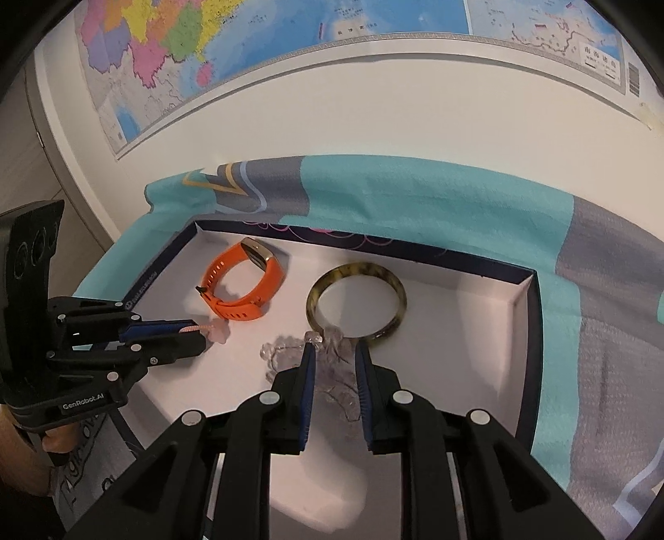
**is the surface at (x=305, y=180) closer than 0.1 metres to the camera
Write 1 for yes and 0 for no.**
0

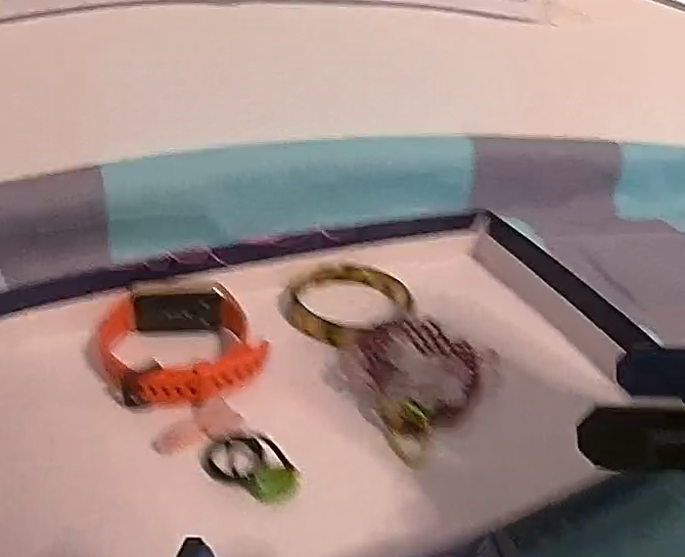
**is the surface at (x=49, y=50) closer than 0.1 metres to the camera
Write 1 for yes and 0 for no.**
0

